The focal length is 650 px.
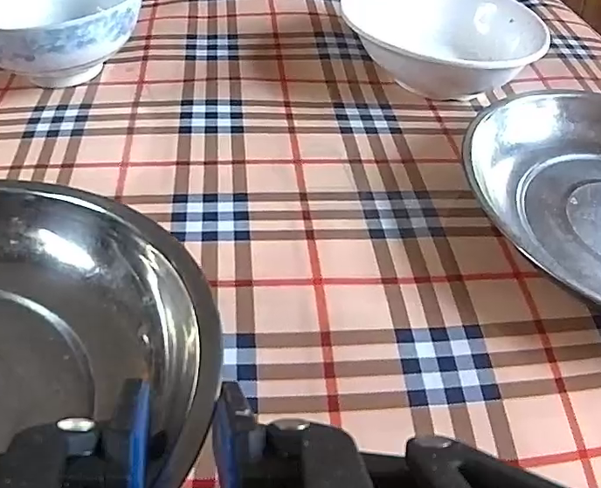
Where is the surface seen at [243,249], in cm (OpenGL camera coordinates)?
(-2.8, -0.3, -31.9)

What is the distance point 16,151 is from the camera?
1.221 feet

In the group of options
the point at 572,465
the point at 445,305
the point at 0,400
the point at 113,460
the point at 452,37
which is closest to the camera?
the point at 113,460

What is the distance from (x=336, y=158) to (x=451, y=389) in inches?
6.73

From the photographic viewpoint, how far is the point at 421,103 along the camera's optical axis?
0.445m

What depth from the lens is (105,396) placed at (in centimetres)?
17.2

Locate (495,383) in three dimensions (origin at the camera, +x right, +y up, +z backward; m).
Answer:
(0.085, -0.058, -0.266)

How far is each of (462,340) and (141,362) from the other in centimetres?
15.9

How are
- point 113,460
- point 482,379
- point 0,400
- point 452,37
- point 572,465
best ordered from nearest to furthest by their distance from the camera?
point 113,460, point 0,400, point 572,465, point 482,379, point 452,37

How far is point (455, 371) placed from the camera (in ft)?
0.884

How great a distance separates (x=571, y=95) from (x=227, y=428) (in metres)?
0.379

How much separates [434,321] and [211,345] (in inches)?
6.26

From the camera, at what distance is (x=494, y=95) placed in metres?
0.458

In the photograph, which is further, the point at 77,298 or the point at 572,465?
the point at 572,465

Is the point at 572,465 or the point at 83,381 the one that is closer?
the point at 83,381

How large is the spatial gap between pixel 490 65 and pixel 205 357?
0.310m

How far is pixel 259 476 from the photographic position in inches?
3.76

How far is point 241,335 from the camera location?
27.8cm

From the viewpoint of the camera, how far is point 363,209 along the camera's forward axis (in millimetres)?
350

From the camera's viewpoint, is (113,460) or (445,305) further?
(445,305)

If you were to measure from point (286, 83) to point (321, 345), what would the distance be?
9.30 inches

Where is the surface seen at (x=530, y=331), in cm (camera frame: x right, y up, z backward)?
(10.8, -3.9, -28.7)

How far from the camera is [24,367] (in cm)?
18.0
